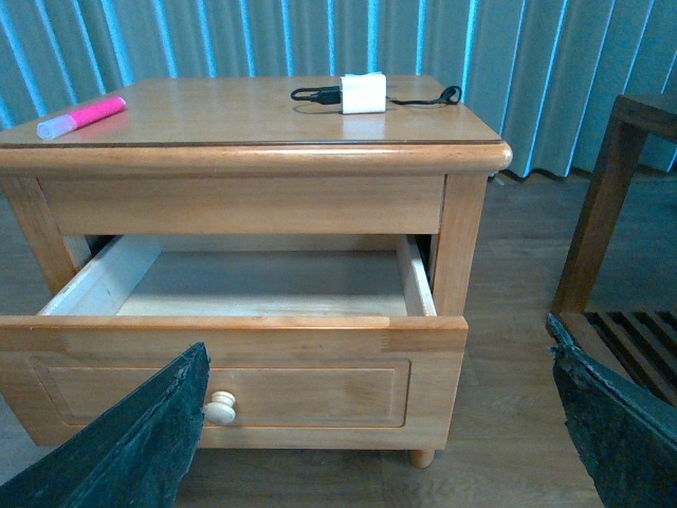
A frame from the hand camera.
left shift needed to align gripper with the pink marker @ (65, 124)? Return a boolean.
True
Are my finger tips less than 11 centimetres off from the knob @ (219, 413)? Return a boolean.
False
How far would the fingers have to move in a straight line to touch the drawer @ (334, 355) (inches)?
8.7 inches
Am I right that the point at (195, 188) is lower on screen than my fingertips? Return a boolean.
False
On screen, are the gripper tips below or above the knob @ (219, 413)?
Above
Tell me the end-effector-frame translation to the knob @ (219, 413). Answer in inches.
Left by 3.9 inches / down by 7.6 inches / forward by 5.6 inches
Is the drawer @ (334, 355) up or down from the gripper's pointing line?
Down
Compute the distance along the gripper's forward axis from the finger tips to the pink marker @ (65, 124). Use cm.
32.5 centimetres
